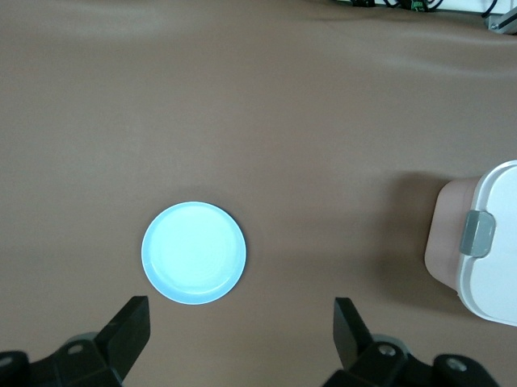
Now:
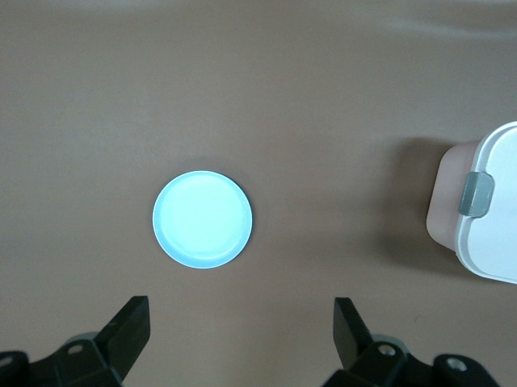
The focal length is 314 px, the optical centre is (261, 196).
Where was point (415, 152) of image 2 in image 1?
[412, 187]
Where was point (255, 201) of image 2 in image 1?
[250, 233]
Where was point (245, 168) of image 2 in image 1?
[239, 200]
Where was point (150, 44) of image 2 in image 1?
[147, 73]
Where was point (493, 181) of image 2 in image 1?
[495, 221]
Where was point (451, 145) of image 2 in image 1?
[449, 180]
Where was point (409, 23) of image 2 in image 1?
[404, 60]
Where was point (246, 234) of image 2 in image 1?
[240, 268]
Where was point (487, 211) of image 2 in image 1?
[489, 251]
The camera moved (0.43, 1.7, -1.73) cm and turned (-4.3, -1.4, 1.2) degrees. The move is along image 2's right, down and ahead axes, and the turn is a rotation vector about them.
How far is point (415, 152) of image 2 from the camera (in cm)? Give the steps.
Match in image 1: (412, 187)
Lens distortion: small
Corrected for the turn = (412, 187) rotated by (4.3, 1.4, -1.2) degrees = (422, 160)
Shift in y = 160 − 152 = 8 px, too small to triangulate
Depth by eye ≈ 60.1 cm
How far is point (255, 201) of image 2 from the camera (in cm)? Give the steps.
Match in image 1: (250, 233)
Lens distortion: small
Corrected for the turn = (250, 233) rotated by (4.3, 1.4, -1.2) degrees = (258, 209)
Shift in y = 209 − 201 = 8 px, too small to triangulate
Depth by eye ≈ 60.4 cm
